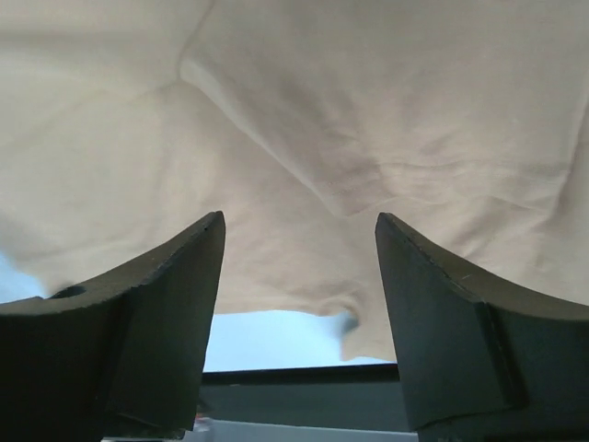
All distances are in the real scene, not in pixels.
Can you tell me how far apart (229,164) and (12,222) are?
27.8cm

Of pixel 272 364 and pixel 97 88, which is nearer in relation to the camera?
pixel 97 88

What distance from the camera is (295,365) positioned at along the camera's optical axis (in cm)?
36.4

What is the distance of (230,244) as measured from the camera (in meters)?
0.294

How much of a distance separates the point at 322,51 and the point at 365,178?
79mm

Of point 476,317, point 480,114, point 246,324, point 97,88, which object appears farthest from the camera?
point 246,324

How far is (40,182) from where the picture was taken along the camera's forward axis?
31.7cm

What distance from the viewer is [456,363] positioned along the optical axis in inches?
2.92

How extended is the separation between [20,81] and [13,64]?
0.011m

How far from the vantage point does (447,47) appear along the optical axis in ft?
0.551

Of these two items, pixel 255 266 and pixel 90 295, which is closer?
pixel 90 295

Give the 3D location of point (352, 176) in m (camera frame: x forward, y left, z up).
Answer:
(0.225, -0.036, 0.025)

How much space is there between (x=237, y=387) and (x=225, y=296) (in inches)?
5.75

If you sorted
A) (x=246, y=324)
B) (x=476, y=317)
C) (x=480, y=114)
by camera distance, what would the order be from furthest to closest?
1. (x=246, y=324)
2. (x=480, y=114)
3. (x=476, y=317)

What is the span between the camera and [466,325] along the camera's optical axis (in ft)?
0.227

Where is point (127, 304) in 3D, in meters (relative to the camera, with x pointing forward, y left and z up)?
(0.070, 0.034, -0.018)

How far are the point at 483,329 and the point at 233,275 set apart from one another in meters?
0.268

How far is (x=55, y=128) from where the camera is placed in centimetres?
27.6

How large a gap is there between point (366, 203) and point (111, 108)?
0.192 metres

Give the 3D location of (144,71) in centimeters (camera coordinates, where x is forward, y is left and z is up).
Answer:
(22.6, 9.8, 9.3)

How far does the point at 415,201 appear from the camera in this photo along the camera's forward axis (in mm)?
223

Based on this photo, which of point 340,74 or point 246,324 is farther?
point 246,324

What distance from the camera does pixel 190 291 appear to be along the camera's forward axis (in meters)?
0.102
